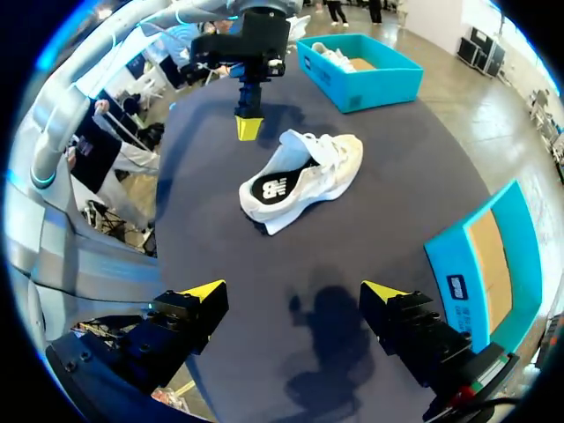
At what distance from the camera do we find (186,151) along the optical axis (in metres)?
0.525

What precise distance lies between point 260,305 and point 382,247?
0.272 metres

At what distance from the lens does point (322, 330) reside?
1.011ft

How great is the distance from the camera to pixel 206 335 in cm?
7.6

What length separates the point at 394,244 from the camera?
33.7 centimetres

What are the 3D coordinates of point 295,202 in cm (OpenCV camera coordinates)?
(0.2, -2.5, 32.3)

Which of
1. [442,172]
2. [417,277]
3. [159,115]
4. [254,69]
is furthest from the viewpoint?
[159,115]

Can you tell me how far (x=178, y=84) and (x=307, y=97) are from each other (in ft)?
11.701

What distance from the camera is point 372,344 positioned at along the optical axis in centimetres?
28.1

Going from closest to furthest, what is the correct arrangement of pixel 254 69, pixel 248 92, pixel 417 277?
pixel 254 69, pixel 248 92, pixel 417 277

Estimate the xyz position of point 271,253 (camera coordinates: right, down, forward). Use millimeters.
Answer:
(-46, 75, 373)

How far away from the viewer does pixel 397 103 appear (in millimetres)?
455

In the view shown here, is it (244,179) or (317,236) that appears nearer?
(317,236)

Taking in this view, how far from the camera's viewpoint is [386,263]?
0.329m

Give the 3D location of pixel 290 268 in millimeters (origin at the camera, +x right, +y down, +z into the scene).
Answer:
(-8, 102, 358)

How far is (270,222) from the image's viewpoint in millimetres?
353

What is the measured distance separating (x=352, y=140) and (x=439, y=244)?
27.5 cm

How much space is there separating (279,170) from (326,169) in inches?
3.63

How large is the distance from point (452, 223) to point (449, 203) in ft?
0.170

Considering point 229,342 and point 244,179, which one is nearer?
point 229,342

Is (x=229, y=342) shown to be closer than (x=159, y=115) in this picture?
Yes

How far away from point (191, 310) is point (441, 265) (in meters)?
0.391

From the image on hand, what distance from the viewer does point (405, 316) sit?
6.5 cm
